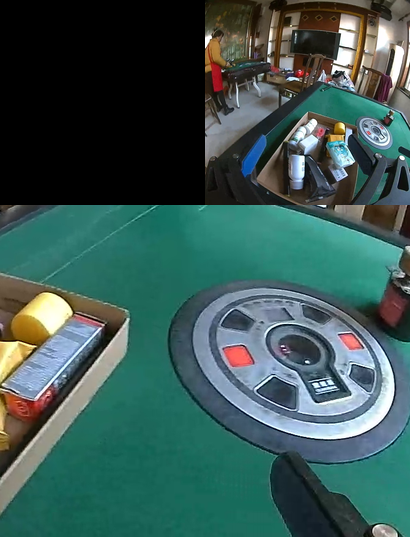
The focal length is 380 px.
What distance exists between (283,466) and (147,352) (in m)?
0.210

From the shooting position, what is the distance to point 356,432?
0.269m

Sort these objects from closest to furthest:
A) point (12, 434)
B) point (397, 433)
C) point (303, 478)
point (303, 478)
point (12, 434)
point (397, 433)

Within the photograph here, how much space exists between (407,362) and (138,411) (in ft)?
0.890

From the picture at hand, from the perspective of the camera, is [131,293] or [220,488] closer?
[220,488]

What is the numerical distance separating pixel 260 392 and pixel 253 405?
0.014 meters

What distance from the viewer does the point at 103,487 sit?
20.9 cm

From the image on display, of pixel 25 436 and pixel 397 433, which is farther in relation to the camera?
pixel 397 433

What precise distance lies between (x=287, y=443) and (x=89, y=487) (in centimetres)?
13.4

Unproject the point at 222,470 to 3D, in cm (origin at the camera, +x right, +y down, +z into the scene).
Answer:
(1.3, 6.3, 23.2)

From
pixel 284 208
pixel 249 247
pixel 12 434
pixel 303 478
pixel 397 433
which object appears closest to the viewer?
pixel 303 478

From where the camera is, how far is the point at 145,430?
24.4cm

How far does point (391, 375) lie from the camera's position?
0.324 m

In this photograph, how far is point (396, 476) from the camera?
9.68 inches

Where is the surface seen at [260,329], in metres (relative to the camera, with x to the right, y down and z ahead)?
(0.052, -0.037, 0.340)

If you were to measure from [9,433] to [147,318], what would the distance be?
162 mm

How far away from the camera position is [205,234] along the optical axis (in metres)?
0.480

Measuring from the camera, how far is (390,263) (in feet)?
1.695

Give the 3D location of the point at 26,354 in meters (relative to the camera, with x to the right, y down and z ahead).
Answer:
(-0.121, -0.011, 0.237)

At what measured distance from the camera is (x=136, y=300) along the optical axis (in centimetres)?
34.7

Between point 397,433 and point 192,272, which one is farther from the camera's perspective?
point 192,272

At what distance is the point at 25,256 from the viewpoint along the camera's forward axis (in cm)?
38.5

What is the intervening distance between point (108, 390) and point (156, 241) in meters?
0.252
